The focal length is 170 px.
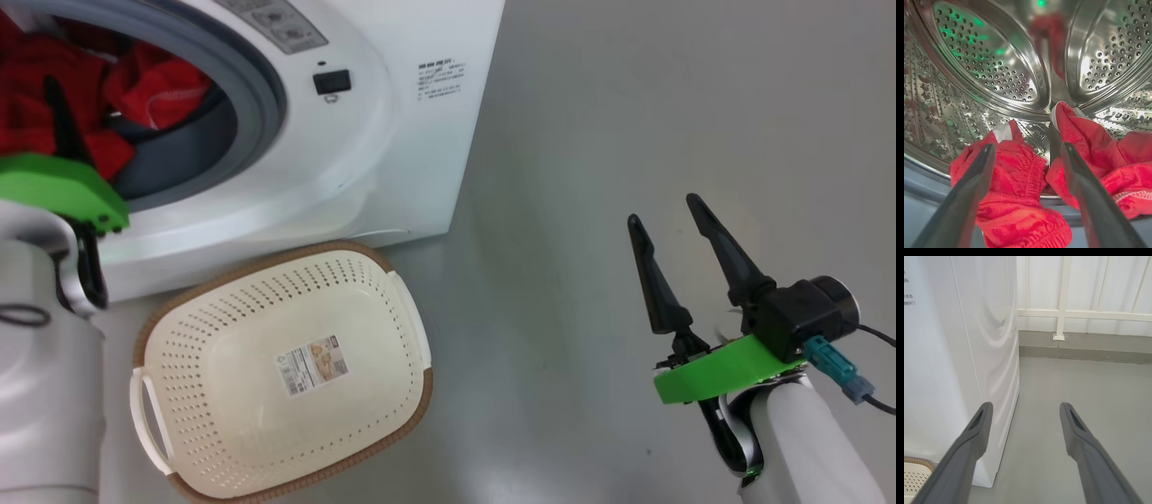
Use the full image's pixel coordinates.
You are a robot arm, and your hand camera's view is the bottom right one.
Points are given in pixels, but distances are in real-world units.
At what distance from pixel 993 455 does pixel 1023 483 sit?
14.2 cm

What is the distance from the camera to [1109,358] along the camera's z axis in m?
1.059

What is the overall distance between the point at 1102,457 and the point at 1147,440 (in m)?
0.702

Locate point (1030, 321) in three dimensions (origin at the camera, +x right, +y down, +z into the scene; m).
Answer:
(0.011, -0.411, 1.222)

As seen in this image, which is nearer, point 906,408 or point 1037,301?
point 906,408

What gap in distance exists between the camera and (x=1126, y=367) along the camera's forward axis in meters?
1.040

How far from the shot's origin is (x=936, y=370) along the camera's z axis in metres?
0.216

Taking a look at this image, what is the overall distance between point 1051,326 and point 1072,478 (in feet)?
3.239

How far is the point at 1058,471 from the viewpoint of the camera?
1.661 feet

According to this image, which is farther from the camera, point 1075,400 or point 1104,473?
point 1075,400

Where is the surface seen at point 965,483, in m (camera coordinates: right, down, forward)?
(-0.025, 0.041, 0.062)

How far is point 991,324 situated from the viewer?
328 millimetres

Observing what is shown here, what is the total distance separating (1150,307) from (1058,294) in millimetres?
558

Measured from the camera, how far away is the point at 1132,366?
1.047m

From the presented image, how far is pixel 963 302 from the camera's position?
0.216m

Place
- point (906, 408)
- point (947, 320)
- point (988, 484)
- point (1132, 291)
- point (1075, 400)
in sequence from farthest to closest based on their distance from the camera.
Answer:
1. point (1132, 291)
2. point (1075, 400)
3. point (988, 484)
4. point (906, 408)
5. point (947, 320)

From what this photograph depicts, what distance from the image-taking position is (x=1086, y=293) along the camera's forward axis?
1075mm
